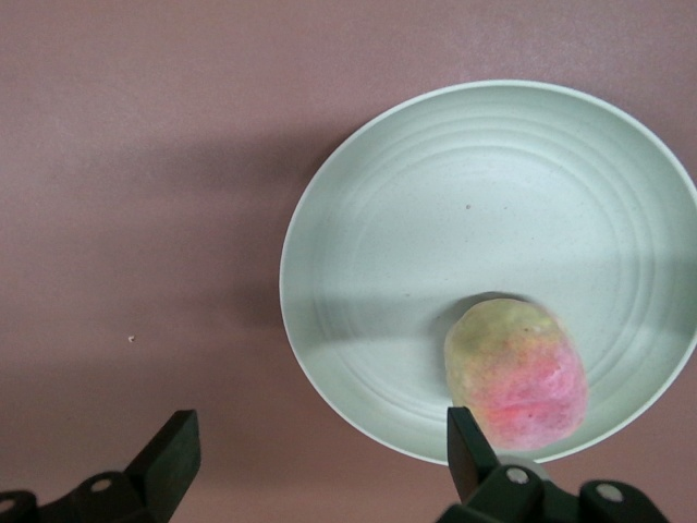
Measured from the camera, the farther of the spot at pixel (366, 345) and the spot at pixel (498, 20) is the spot at pixel (366, 345).
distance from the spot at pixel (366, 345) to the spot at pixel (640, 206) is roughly 17 centimetres
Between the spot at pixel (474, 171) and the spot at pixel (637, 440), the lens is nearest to the spot at pixel (474, 171).
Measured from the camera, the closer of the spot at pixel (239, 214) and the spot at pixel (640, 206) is the spot at pixel (640, 206).
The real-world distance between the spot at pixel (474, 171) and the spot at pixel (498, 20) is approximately 7 centimetres.
